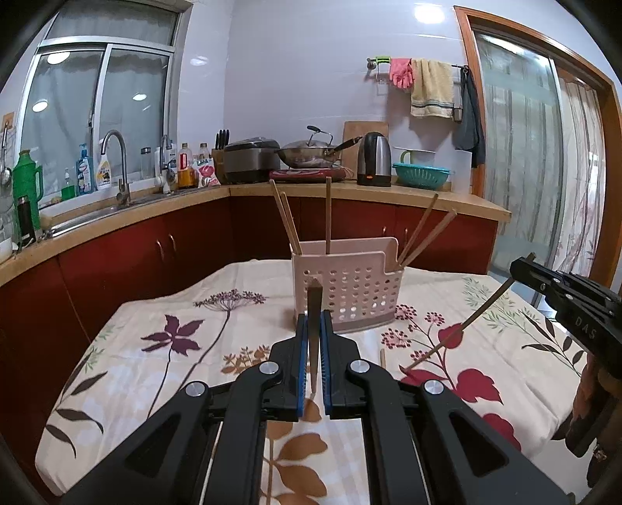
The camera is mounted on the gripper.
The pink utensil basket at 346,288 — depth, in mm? It's about 367 mm away.
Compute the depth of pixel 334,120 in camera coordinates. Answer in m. Depth: 1.245 m.
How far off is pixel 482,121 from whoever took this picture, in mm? Somewhere near 871 mm.
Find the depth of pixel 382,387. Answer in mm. Pixel 382,387 sits about 61 mm away.
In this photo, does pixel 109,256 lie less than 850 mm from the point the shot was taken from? yes
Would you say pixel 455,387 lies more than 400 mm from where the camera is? no
